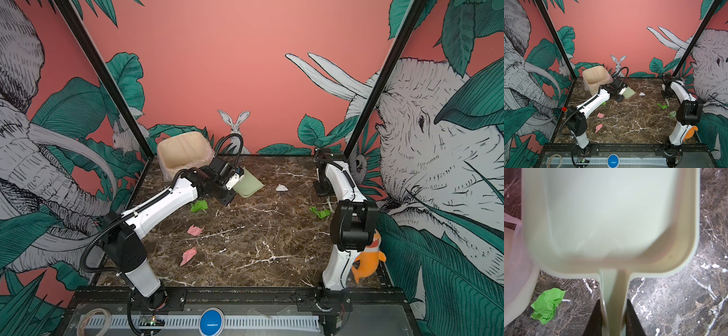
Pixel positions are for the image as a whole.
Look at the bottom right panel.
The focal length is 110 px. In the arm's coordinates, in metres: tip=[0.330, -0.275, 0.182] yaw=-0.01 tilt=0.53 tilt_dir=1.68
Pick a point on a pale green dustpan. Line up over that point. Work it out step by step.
Pale green dustpan: pixel (608, 204)
Going straight down, the gripper lands at: (612, 306)
Error right in the image ~ -0.002 m
Error up in the image ~ 0.079 m
Image right, in the arm's axes = (cos(yaw), sin(yaw)) = (cos(-0.01), sin(-0.01)) = (1.000, -0.010)
Image up, in the arm's axes = (-sin(yaw), cos(yaw)) = (0.010, 1.000)
Move = error right * image right + error up * image up = -0.002 * (1.000, -0.010) + 0.079 * (0.010, 1.000) = (-0.001, 0.079) m
Target = tip + move = (0.330, -0.275) + (-0.001, 0.079) = (0.329, -0.196) m
Length of the move = sqrt((-0.001)**2 + 0.079**2) = 0.079 m
Already lined up (within 0.02 m)? 0.079 >= 0.02, so no
